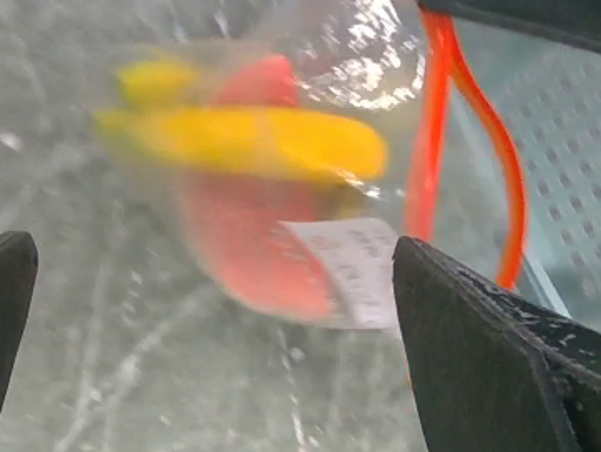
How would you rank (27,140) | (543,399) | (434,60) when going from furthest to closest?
(27,140)
(434,60)
(543,399)

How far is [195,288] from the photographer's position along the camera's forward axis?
47.0 cm

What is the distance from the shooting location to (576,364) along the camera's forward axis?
0.261 ft

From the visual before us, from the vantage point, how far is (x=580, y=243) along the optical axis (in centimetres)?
56.6

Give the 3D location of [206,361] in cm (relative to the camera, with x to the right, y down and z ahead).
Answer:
(-6.6, 9.4, 45.8)

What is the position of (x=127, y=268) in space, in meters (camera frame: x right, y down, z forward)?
(-0.123, 0.030, 0.457)

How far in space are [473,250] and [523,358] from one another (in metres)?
0.493

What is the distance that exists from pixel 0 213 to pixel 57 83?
11.1 cm

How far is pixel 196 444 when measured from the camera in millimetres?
440

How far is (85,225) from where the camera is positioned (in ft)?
1.491

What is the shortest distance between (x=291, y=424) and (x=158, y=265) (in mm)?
145

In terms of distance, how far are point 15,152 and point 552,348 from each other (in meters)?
0.441

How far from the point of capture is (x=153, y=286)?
1.508 feet

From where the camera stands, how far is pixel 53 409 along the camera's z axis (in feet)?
1.356

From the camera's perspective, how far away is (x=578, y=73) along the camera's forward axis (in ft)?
1.708

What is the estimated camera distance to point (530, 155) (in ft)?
1.917

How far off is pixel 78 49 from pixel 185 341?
0.242 m

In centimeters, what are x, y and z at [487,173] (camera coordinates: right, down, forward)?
(16.6, -4.8, 59.5)

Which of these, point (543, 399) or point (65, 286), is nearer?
point (543, 399)

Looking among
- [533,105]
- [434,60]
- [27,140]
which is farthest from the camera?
[533,105]

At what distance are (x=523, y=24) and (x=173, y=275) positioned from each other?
0.315 m

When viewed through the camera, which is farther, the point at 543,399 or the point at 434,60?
the point at 434,60

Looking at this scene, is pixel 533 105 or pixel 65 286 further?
pixel 533 105
